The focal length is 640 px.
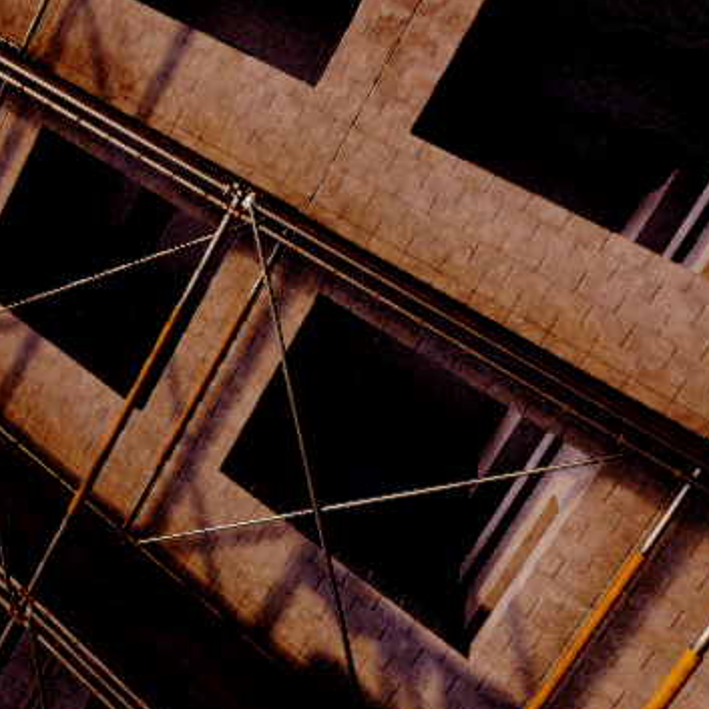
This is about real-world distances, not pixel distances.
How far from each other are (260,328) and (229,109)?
2.38 meters

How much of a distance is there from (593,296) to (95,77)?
18.9 ft

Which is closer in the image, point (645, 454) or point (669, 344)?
point (645, 454)

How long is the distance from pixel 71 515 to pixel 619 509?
469 centimetres

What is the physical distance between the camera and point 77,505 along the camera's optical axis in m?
5.34

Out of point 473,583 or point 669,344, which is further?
point 473,583

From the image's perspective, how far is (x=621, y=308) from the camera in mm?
6019

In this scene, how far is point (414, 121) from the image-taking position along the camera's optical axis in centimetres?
615

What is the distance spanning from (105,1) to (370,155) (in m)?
3.72

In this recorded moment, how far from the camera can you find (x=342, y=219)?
6.40m

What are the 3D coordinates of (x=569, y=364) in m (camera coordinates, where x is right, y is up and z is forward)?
(1.70, -0.03, 5.67)

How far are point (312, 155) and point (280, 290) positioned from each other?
1.43 m

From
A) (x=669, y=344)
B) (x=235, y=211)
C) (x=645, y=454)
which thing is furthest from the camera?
(x=669, y=344)

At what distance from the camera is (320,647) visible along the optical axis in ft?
22.8

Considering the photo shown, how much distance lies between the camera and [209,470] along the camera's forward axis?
22.9 feet

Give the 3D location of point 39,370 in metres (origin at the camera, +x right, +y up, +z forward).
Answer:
(-3.78, -0.20, 7.32)

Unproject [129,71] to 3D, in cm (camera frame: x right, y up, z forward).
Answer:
(-257, 324, 668)

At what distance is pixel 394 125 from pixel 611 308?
2560mm

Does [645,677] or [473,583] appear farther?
[473,583]

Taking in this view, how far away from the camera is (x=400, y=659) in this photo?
6.78 meters

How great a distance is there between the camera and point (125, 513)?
7.26 metres

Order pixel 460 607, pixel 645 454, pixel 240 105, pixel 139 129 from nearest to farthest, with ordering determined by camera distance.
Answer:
pixel 645 454 → pixel 139 129 → pixel 240 105 → pixel 460 607

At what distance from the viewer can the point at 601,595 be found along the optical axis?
20.8 ft
